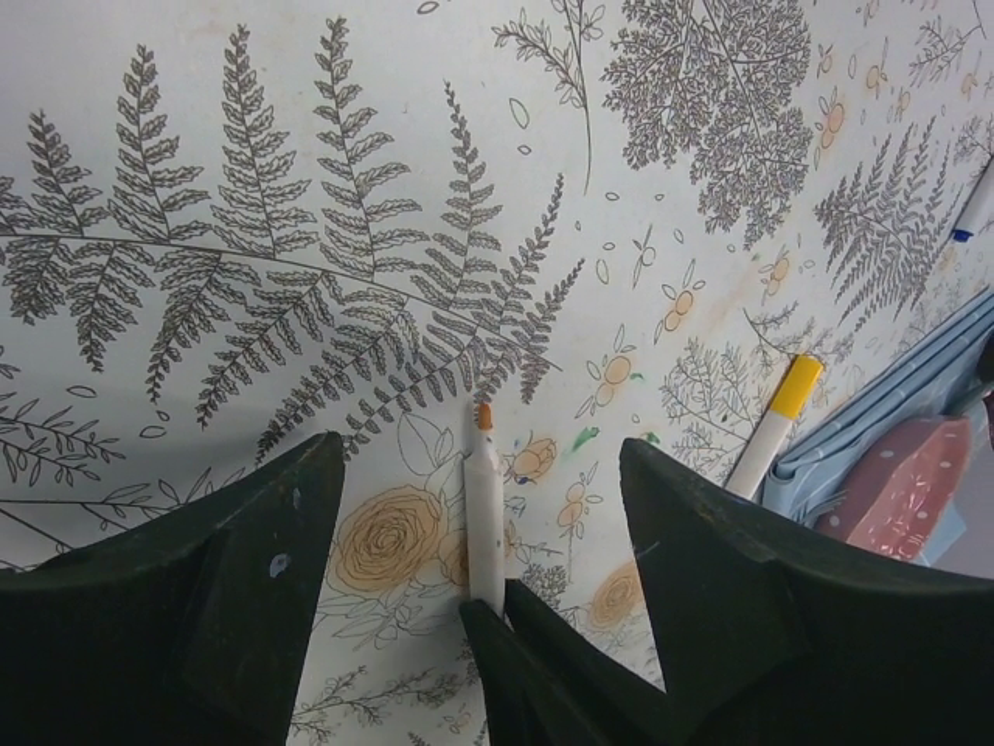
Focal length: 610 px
If the yellow-ended pen near [795, 389] stays put, does the white pen near [482, 470] need a nudge closer to the camera or farther from the camera to meet it?
farther
The yellow-ended pen near [795, 389] right or left of gripper?
right
To get the white pen near [482, 470] over to the yellow-ended pen near [795, 389], would it have to go right or left in the image?
right
